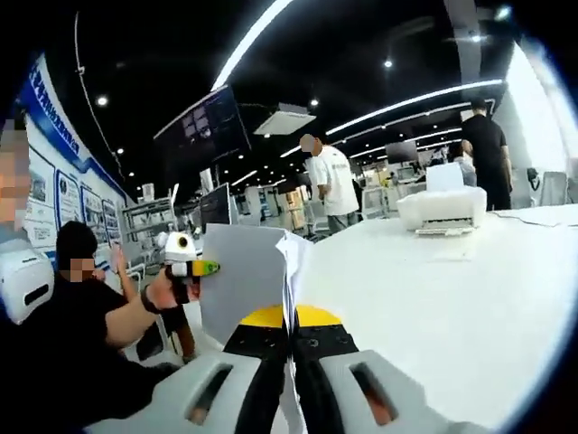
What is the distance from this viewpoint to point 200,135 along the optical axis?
0.790 meters

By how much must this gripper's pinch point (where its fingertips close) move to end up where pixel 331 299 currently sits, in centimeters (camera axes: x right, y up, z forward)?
(8.6, -12.8, 27.6)

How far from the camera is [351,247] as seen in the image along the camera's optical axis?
75.2 cm

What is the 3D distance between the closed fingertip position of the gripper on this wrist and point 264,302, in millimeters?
114

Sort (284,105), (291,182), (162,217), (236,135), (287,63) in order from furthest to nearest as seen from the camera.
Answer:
1. (291,182)
2. (162,217)
3. (284,105)
4. (287,63)
5. (236,135)

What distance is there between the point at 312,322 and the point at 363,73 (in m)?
3.526

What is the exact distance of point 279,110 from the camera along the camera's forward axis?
2820 mm

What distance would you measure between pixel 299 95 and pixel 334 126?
168.4 cm

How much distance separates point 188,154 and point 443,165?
4.456 feet

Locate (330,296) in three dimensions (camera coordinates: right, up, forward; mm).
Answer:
(97, -182, 424)

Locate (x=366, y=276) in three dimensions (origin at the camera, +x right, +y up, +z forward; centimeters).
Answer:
(20.8, -15.3, 47.2)

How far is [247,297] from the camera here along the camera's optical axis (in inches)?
9.35

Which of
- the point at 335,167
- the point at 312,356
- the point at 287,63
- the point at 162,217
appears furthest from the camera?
the point at 162,217

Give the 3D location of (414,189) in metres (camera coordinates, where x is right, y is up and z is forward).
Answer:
(1.608, 0.393, 2.042)

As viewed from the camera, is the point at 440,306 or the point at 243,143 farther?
the point at 243,143

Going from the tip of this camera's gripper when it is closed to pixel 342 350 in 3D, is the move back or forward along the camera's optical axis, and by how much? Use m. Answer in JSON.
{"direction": "back", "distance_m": 0.065}

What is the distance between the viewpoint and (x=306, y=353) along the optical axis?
0.208 feet

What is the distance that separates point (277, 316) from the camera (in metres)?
0.096

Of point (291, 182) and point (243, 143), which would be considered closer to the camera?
point (243, 143)

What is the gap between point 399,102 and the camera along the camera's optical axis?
9.785 ft

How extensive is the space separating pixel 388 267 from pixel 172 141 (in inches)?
44.97

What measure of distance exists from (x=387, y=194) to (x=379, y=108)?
92.26 inches

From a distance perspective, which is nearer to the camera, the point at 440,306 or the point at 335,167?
the point at 440,306

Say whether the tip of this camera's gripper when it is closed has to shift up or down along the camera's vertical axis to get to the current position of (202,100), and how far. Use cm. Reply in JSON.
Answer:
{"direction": "up", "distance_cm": 62.7}

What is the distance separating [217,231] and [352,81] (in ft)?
11.572

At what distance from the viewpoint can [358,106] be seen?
11.264ft

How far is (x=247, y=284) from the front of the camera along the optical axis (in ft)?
0.788
